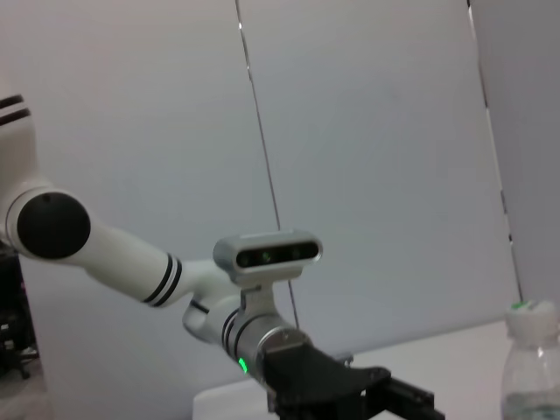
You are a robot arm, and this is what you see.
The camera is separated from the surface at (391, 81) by nine hundred six millimetres.
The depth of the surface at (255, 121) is eight hundred fifty-six millimetres.
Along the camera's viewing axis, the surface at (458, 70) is nine hundred twenty-nine millimetres out.
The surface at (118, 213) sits eight hundred nineteen millimetres from the camera.
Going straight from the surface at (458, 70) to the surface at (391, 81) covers one hundred twenty-six millimetres.
